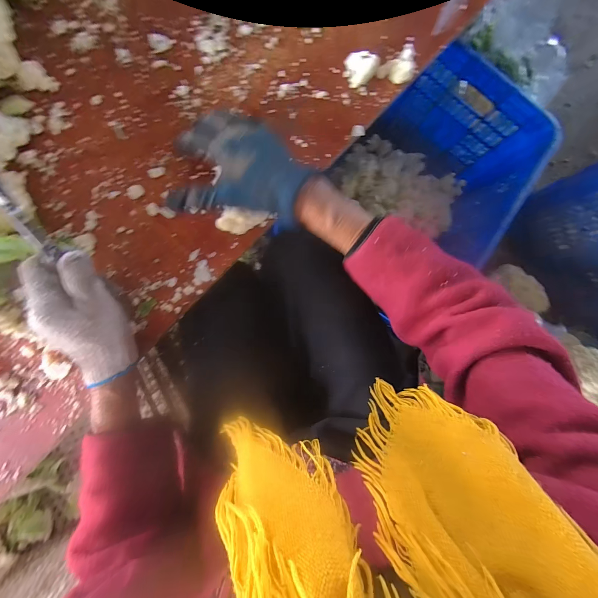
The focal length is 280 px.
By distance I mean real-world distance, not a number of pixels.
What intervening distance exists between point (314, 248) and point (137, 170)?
0.785 ft

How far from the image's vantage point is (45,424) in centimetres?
31.8

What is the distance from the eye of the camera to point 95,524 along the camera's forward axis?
0.264 m

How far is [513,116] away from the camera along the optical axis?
1.774ft

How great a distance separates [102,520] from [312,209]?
0.365 meters

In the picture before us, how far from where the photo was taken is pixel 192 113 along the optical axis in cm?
35.0

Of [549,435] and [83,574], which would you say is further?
[83,574]

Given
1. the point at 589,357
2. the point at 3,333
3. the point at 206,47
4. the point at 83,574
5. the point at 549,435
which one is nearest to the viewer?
the point at 549,435

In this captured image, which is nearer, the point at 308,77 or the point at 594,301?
the point at 308,77

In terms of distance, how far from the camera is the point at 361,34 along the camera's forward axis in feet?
1.266

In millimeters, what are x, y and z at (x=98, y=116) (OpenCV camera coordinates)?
(-245, -223, 336)

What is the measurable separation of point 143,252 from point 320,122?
0.285 metres

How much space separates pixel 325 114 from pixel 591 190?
0.646 metres

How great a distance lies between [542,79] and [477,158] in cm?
32.9

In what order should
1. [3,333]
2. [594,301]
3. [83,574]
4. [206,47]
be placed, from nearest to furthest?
[83,574] → [3,333] → [206,47] → [594,301]

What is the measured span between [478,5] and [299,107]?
0.305 meters

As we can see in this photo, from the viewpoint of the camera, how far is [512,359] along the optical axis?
22.3 cm

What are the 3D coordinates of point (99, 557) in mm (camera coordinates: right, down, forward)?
(-185, 240, 255)

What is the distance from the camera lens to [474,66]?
1.723 feet

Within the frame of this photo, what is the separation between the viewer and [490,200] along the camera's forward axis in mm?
579

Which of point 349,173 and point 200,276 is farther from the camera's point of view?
point 349,173

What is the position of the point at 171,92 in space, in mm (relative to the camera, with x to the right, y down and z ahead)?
(-161, -260, 347)

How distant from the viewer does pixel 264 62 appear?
0.365m
